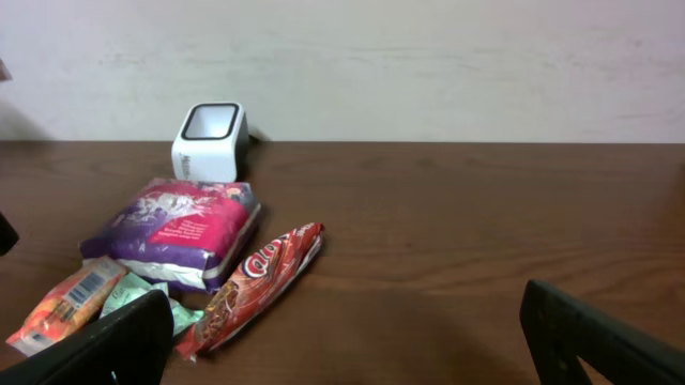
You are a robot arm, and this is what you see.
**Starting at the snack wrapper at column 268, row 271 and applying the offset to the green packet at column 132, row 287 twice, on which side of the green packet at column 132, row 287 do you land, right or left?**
left

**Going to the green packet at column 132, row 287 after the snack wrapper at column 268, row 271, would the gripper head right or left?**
left

